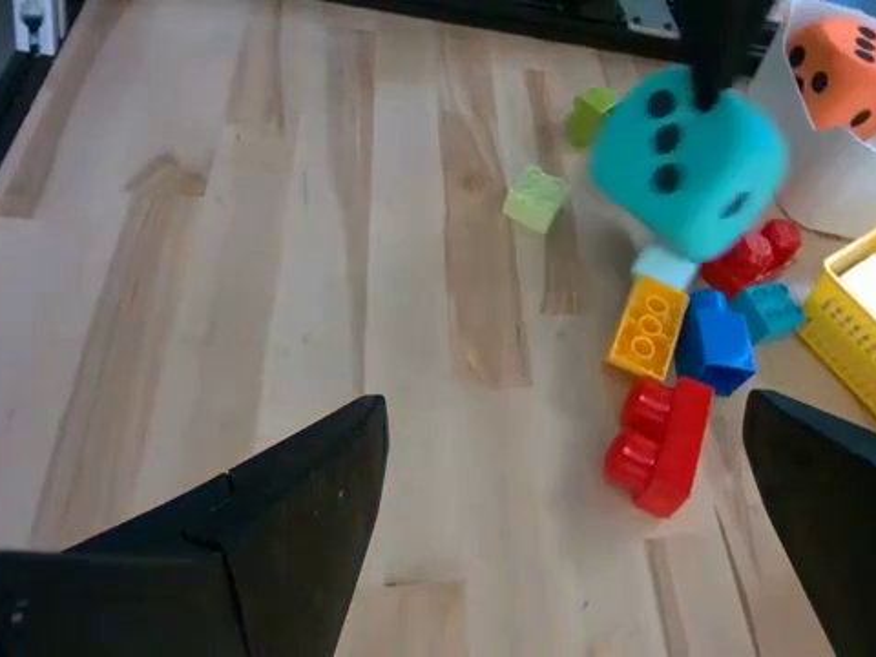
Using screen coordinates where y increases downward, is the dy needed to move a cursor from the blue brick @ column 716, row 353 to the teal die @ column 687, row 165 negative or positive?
Negative.
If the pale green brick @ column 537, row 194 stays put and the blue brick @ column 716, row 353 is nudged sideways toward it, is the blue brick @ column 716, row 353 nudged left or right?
Left.
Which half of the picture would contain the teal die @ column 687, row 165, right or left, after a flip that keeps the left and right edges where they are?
Right.
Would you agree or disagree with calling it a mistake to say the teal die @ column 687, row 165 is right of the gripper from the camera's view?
Disagree.
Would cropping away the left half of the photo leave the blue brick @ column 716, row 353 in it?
Yes.
